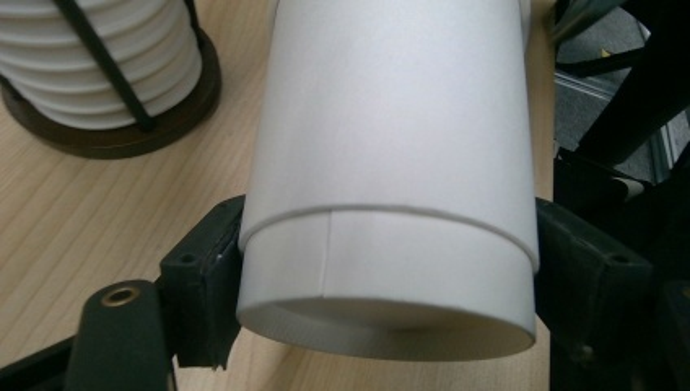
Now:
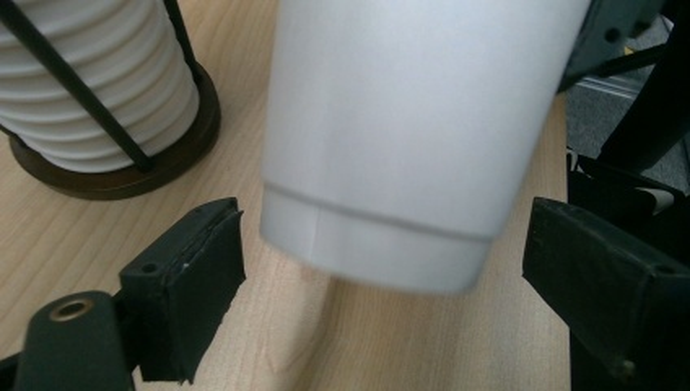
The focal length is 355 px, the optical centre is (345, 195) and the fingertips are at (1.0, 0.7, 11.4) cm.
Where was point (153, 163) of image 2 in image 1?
[155, 124]
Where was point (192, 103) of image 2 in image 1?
[196, 66]
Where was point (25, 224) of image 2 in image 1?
[18, 178]
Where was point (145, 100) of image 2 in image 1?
[152, 57]
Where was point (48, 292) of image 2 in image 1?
[44, 247]
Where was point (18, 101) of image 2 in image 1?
[21, 46]
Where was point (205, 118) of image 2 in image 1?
[207, 82]
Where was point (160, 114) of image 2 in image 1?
[165, 73]
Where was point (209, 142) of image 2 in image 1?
[210, 107]
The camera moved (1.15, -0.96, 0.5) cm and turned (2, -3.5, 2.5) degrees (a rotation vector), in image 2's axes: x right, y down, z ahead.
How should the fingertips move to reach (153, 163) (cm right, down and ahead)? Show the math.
Same point in image 1: (155, 124)
Lens distortion: small
Without the rotation = (155, 124) rotated by (-2, 3.5, -2.5) degrees = (181, 146)
Shift in x = 181 - 153 = 28 px
Pixels from centre = 181 - 345 = -164 px
Depth = (focal length · move right - pixels from centre · move ahead) / shift = (355 · 1.15 - (-164) · 0.5) / 28 = (408.25 - (-82)) / 28 = 490.25 / 28 = 17.5 cm
Right of the camera = (x - centre x) · depth / focal length = (153 - 345) · 17.5 / 355 = -9.5 cm
Down from the camera = (y - centre y) · depth / focal length = (163 - 195) · 17.5 / 355 = -1.6 cm
Offset = (right, down, depth) - fingertips = (-9.5, -1.6, 17.5) - (1.0, 0.7, 11.4) = (-10.5, -2.3, 6.1) cm
Between the fingers? no
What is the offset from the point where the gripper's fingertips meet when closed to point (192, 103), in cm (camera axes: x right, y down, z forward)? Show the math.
Same point in image 1: (196, 66)
Lens distortion: small
Without the rotation = (196, 66) rotated by (-2, 3.5, -2.5) degrees = (217, 89)
Shift in x = 217 - 192 = 25 px
Pixels from centre = 217 - 345 = -128 px
Depth = (focal length · move right - pixels from centre · move ahead) / shift = (355 · 1.15 - (-128) · 0.5) / 25 = (408.25 - (-64)) / 25 = 472.25 / 25 = 18.9 cm
Right of the camera = (x - centre x) · depth / focal length = (192 - 345) · 18.9 / 355 = -8.1 cm
Down from the camera = (y - centre y) · depth / focal length = (103 - 195) · 18.9 / 355 = -4.9 cm
Offset = (right, down, depth) - fingertips = (-8.1, -4.9, 18.9) - (1.0, 0.7, 11.4) = (-9.1, -5.6, 7.5) cm
Between the fingers? no
